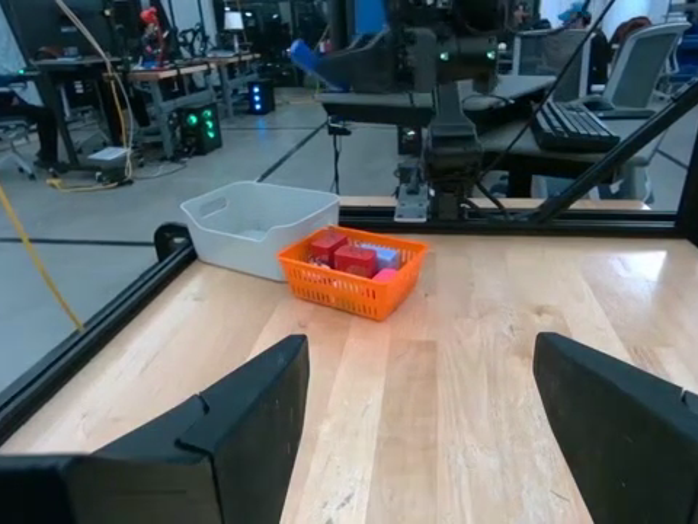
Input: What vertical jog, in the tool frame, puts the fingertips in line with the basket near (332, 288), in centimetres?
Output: Down: 14.8 centimeters.
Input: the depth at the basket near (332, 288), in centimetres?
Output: ~52.9 centimeters.
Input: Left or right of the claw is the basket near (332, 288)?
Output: Left.
